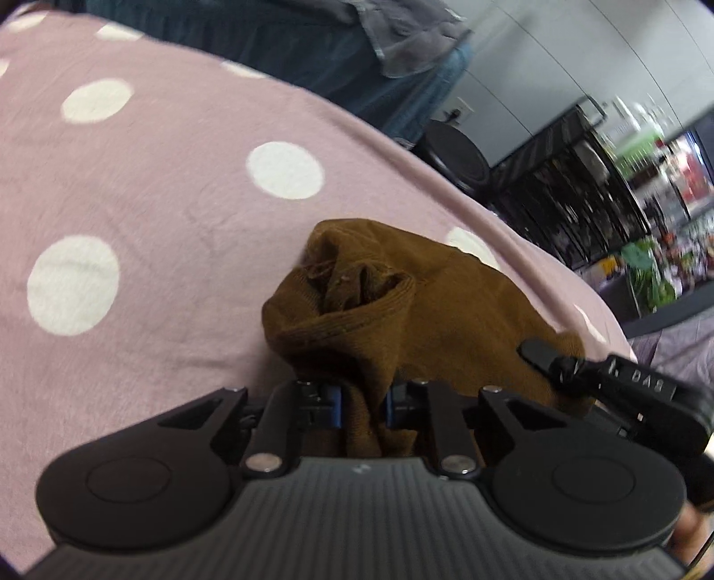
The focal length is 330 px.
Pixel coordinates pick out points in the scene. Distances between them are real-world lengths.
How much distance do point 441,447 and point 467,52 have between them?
1005 mm

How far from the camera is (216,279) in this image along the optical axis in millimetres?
199

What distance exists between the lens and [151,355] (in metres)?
0.160

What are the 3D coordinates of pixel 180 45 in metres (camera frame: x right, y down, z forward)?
(-0.460, -0.631, 0.596)

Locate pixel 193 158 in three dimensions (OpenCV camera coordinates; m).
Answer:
(-0.128, -0.101, 0.223)

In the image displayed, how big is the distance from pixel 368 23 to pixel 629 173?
0.775 meters

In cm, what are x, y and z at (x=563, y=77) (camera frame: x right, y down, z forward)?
(72.2, -74.3, 82.9)

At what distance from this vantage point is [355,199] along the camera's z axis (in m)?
0.289

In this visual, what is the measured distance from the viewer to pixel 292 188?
0.854 ft

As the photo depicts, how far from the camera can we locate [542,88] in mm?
901

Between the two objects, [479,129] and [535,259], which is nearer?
[535,259]

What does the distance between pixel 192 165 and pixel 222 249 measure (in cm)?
7.8

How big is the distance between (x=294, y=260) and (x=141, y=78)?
24.4 centimetres

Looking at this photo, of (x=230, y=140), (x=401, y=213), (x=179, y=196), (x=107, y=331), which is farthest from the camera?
(x=401, y=213)

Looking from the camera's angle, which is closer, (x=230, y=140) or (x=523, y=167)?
(x=230, y=140)

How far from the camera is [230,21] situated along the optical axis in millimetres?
523

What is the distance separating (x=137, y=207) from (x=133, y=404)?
128 mm

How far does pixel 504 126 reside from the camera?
43.13 inches

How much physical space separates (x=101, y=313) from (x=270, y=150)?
19.1cm

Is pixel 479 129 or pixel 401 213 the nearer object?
pixel 401 213

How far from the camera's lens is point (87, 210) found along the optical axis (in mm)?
164

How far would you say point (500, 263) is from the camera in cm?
34.7

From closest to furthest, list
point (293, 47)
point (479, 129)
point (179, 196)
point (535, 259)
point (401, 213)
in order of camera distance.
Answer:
point (179, 196) → point (401, 213) → point (535, 259) → point (293, 47) → point (479, 129)
